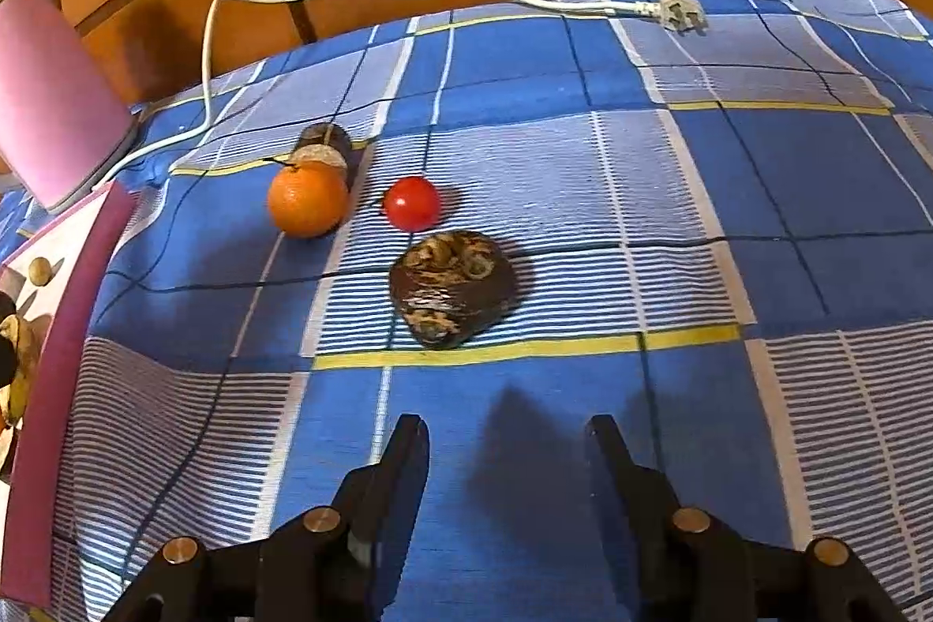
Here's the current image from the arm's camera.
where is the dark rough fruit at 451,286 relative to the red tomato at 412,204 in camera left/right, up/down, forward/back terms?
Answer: 0.023 meters to the right, 0.037 meters down, 0.042 meters back
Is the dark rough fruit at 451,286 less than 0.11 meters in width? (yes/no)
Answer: yes
